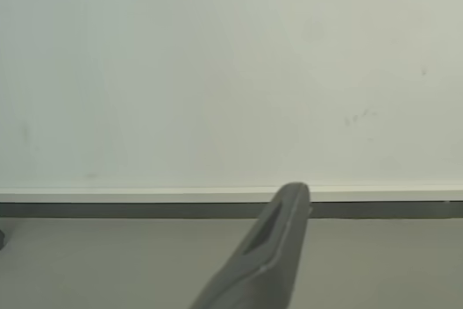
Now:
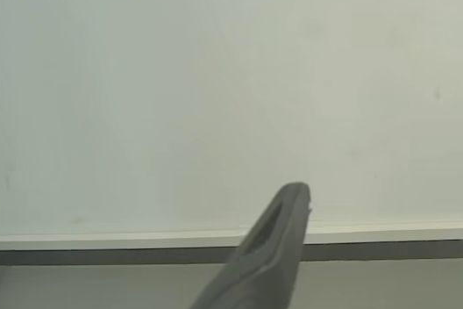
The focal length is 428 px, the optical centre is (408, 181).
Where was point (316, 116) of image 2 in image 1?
[315, 84]
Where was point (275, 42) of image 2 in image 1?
[281, 15]
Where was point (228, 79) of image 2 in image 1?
[237, 47]
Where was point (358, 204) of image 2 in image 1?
[351, 166]
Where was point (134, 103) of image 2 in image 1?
[149, 66]
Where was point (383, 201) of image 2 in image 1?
[374, 164]
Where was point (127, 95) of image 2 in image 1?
[143, 58]
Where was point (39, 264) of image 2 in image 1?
[51, 217]
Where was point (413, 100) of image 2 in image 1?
[403, 72]
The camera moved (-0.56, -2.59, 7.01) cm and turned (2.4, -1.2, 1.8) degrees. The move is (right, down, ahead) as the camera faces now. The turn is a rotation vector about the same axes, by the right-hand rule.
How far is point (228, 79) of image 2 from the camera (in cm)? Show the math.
In image 1: (237, 47)
Lens distortion: small
Without the rotation = (237, 47) rotated by (-2.4, 1.2, -1.8) degrees = (245, 73)
Parallax in x = 245 - 228 = 17 px
Pixels from centre = 245 - 408 = -163 px
Depth = (focal length * move right - pixels from centre * move ahead) / parallax = (428 * (-0.56) - (-163) * 7.01) / 17 = (-239.68 - (-1142.63)) / 17 = 902.95 / 17 = 53.1 cm
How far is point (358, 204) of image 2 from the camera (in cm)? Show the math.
In image 1: (351, 166)
Lens distortion: small
Without the rotation = (351, 166) rotated by (-2.4, 1.2, -1.8) degrees = (360, 186)
Parallax in y = 186 - 204 = -18 px
Pixels from centre = 186 - 181 = 5 px
Depth = (focal length * move down - pixels from centre * move ahead) / parallax = (428 * (-2.59) - 5 * 7.01) / (-18) = (-1108.52 - 35.05) / (-18) = -1143.57 / (-18) = 63.5 cm
